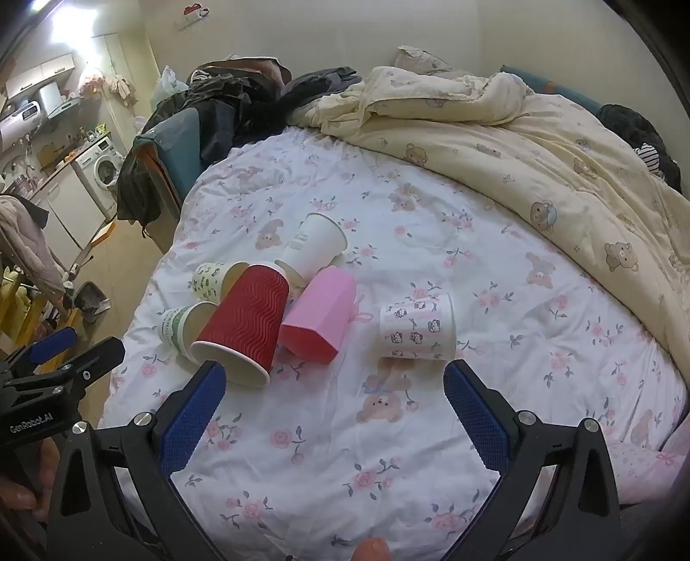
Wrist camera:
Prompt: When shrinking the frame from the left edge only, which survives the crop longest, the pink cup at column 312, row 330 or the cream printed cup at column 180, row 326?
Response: the pink cup

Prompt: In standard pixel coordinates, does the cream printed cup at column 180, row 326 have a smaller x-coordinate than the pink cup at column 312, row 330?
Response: yes

